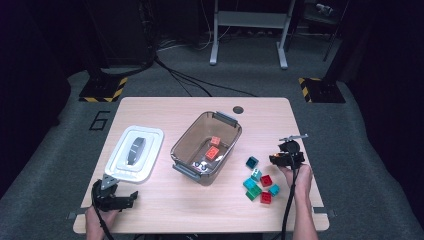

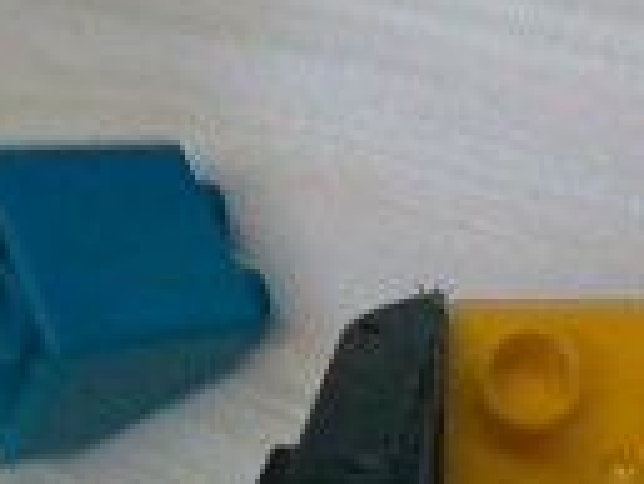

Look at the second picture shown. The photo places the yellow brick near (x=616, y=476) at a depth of 9.2cm.
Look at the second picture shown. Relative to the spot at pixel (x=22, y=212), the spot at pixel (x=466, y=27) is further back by 3.0cm.
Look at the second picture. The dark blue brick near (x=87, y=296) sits 14.0cm from the camera.
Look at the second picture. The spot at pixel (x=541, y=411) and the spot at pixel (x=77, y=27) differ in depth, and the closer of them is the spot at pixel (x=541, y=411).
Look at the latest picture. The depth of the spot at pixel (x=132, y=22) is 18.9cm.
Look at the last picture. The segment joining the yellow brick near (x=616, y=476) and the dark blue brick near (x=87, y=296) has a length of 7.4cm.
